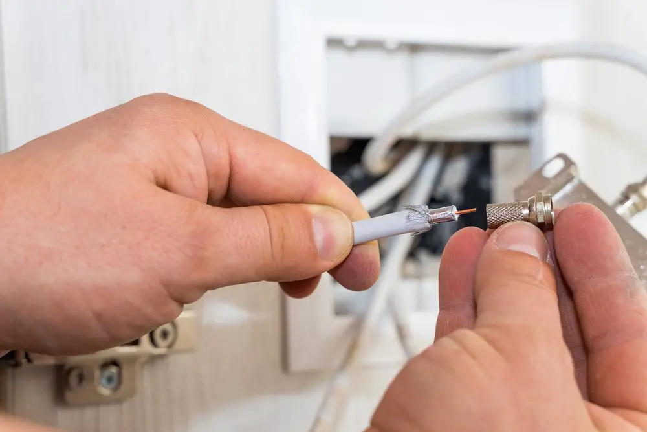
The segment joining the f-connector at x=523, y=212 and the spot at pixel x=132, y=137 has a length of 11.8 cm.
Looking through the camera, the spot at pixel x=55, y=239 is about 23.1 cm away.
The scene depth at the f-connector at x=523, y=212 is 25.5 cm.
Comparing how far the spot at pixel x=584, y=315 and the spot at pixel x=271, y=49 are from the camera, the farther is the spot at pixel x=271, y=49.
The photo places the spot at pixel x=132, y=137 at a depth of 24.6 cm.
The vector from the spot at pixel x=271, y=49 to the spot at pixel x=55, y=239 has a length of 14.6 cm.
